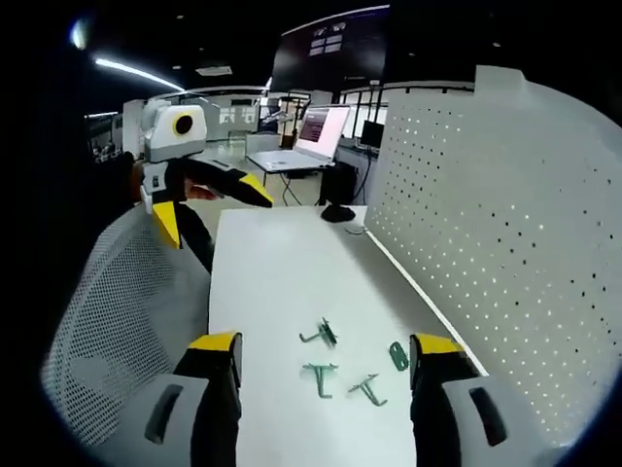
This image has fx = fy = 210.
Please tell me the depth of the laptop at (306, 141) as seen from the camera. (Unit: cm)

84.9 centimetres

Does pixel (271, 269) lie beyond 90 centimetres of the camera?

nope

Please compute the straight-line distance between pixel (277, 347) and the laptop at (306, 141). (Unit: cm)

84.2 centimetres

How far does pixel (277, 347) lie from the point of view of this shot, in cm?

24.0 centimetres

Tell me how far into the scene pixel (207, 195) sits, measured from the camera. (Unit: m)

0.262 metres

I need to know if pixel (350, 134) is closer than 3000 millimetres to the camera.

nope

